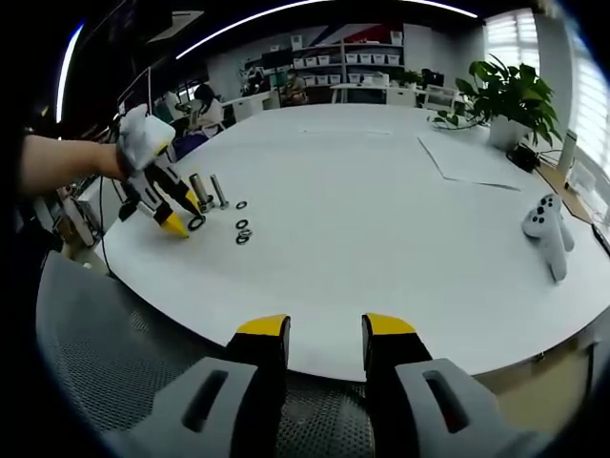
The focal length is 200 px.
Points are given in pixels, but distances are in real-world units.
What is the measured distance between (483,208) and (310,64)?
5.579 meters

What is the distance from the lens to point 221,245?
24.7 centimetres

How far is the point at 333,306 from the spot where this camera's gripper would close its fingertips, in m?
0.047

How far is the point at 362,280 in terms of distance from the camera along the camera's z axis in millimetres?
188

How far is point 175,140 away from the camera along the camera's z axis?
5.892 feet

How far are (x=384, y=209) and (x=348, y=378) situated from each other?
210 millimetres

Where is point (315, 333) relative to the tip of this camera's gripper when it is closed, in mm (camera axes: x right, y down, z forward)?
(-13, 35, 27)

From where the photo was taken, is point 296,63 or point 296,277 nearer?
point 296,277

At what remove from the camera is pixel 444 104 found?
2.021 meters

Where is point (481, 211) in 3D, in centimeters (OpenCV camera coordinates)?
(25.8, -2.5, 23.5)

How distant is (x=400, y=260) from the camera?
0.651 ft

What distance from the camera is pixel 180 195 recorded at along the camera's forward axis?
0.882ft

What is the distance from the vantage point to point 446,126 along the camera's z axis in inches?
20.11

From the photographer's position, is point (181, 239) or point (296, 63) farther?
point (296, 63)

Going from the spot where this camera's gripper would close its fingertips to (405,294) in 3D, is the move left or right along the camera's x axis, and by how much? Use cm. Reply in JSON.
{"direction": "right", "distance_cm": 7.3}

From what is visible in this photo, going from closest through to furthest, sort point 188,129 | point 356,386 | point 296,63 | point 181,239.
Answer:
1. point 356,386
2. point 181,239
3. point 188,129
4. point 296,63

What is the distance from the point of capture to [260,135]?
624 millimetres

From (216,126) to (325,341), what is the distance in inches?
100.20

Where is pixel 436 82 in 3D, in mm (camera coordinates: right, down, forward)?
(2082, -2522, 2344)

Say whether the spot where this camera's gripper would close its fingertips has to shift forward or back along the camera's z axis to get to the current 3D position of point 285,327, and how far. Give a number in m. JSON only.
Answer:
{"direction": "back", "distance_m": 0.035}

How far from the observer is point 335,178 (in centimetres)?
33.4

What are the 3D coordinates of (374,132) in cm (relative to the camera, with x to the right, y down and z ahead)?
(16.6, -27.4, 51.7)

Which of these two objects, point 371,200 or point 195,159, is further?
point 195,159

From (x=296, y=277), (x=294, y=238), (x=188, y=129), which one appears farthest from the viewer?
(x=188, y=129)

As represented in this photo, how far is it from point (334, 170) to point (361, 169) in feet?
0.167

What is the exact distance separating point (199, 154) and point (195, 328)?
0.651 metres

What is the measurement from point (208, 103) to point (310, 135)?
7.259ft
